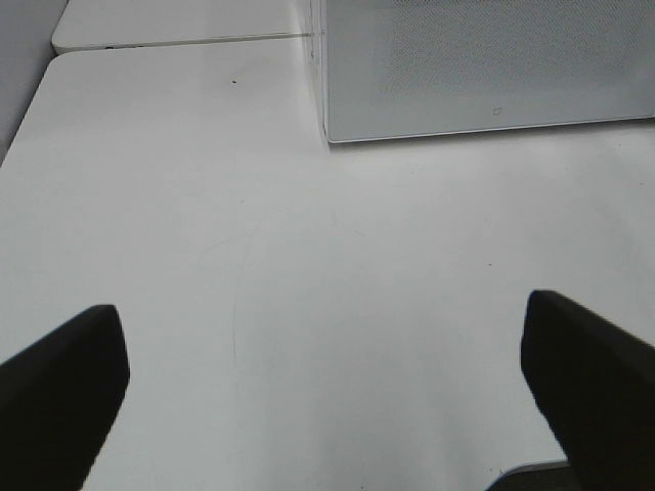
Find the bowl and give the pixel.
Bowl not found
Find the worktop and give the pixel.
column 308, row 257
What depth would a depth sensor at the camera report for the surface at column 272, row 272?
43.6 centimetres
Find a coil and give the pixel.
Not found
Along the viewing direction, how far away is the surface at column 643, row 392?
8.1 centimetres
